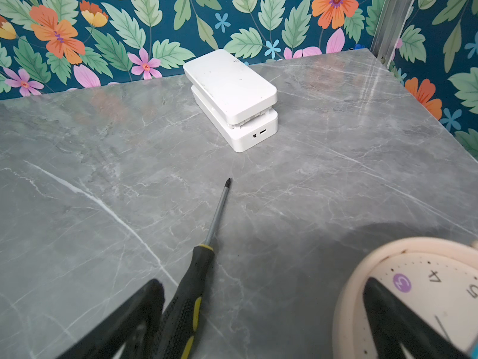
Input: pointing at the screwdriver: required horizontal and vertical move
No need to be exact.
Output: Left 52 mm, down 52 mm.
